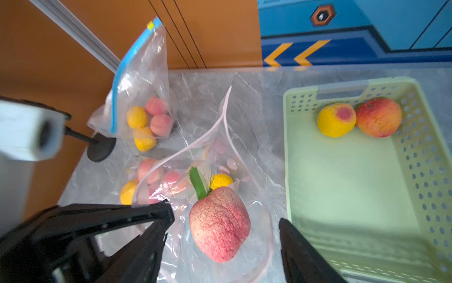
Determine if the end effector, advanced 2.1 cm along its pointing direction, would still be short of the red-pink peach.

yes

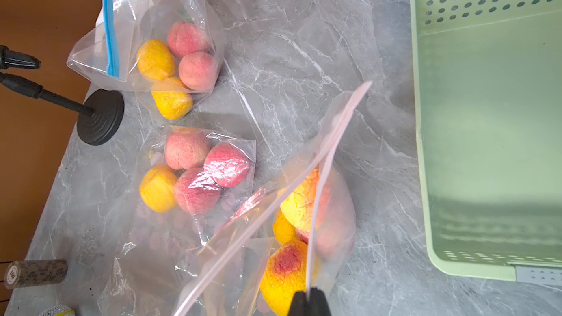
Determine if the end effector, advanced 35 cm along its pointing direction, would still be short of the light green perforated basket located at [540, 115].

no

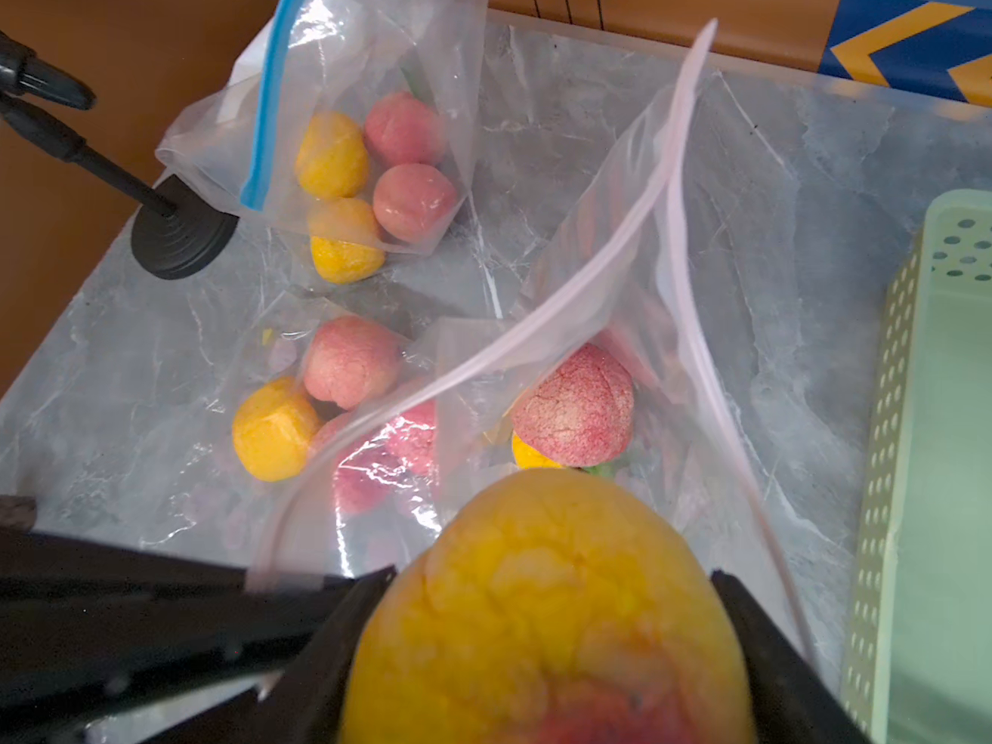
Determine if the end effector, advanced 34 cm along its pointing direction, would still be short of the pink-red fruit.

no

